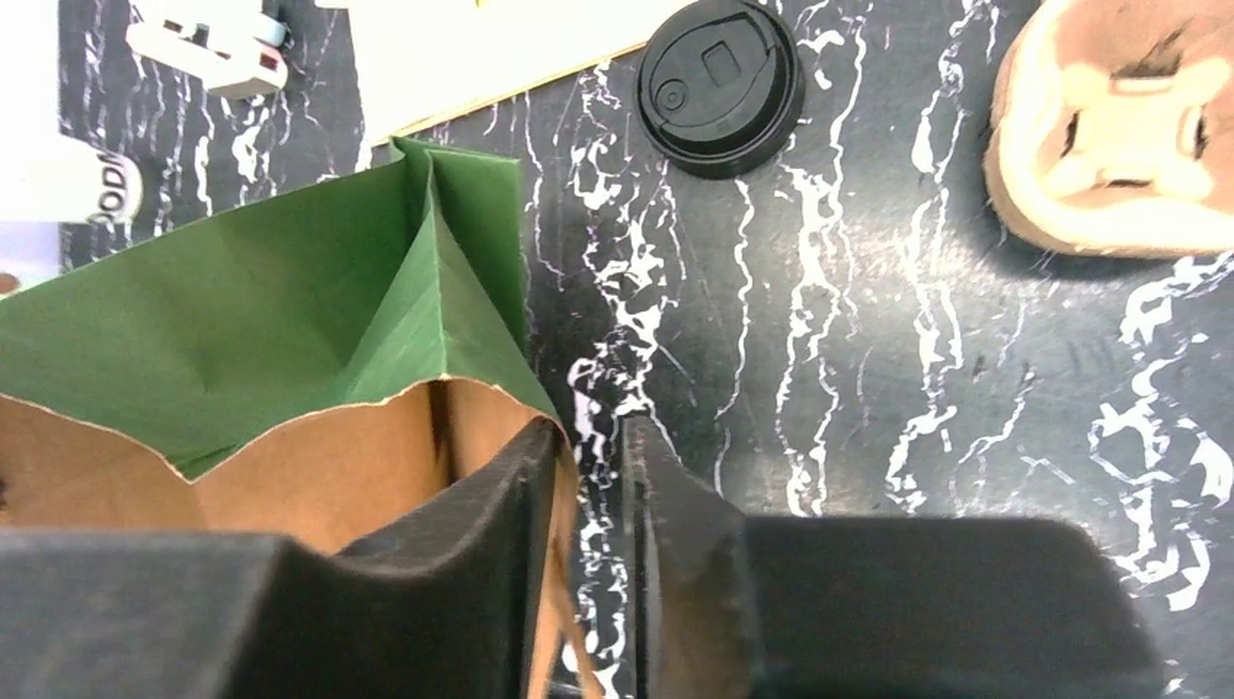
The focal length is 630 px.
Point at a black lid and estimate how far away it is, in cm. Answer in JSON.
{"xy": [722, 80], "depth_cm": 32.0}
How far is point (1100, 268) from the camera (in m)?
0.291
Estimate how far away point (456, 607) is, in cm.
7.3
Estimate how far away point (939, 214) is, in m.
0.316
